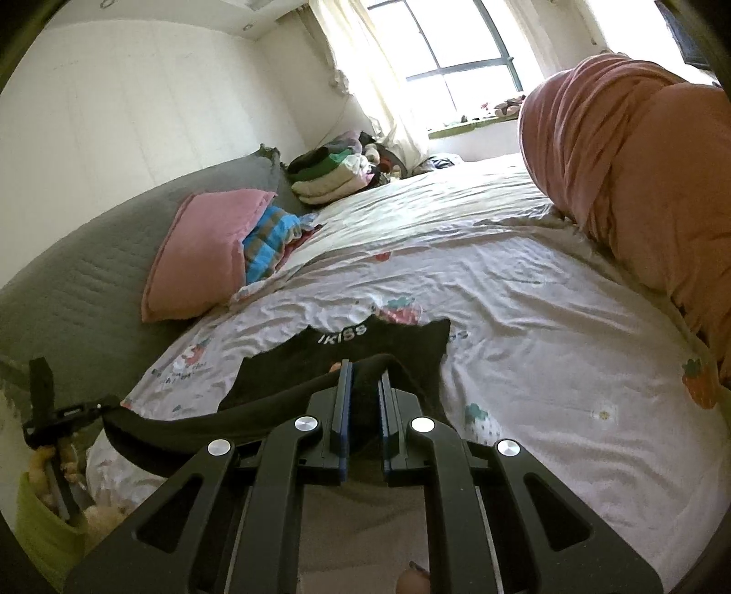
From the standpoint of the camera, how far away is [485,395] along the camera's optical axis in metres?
0.293

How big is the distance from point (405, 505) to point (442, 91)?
136.08 inches

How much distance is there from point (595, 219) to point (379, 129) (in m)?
2.554

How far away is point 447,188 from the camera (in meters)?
1.151

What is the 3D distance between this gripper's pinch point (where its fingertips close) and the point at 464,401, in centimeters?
21.7

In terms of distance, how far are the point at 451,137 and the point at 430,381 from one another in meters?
2.750

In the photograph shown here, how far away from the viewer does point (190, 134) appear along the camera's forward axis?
52.46 inches

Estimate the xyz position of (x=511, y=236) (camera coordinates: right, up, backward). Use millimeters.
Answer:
(337, 145, -561)

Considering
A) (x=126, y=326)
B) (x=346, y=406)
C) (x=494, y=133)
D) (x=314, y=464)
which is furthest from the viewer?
(x=494, y=133)

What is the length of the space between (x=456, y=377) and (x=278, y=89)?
3261 mm

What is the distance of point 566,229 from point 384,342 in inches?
16.83

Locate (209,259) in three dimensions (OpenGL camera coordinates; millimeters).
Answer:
(-509, 134, -821)

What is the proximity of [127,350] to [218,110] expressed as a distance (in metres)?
1.845

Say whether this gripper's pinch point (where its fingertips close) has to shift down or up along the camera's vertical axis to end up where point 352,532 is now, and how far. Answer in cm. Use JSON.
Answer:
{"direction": "down", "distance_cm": 18.9}

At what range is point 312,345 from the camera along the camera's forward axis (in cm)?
50.9

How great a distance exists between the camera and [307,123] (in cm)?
249.5

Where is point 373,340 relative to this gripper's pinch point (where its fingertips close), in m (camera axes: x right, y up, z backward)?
(0.017, -0.031, -0.331)

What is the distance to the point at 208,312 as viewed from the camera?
87.3 centimetres

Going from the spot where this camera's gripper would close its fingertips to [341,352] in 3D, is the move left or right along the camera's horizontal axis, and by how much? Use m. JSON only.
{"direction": "left", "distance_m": 0.037}

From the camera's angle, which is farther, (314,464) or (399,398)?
(399,398)

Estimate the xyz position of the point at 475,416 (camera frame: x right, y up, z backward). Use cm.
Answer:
(11.8, -12.3, -26.0)

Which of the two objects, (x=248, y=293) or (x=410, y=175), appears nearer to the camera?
(x=248, y=293)

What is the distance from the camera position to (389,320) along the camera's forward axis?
0.494 metres

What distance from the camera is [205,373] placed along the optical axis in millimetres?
585

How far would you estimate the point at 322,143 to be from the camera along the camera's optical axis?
2.563 metres

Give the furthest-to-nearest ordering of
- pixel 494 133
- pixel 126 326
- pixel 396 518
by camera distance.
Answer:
pixel 494 133 > pixel 126 326 > pixel 396 518

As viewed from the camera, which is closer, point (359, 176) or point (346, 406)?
point (346, 406)
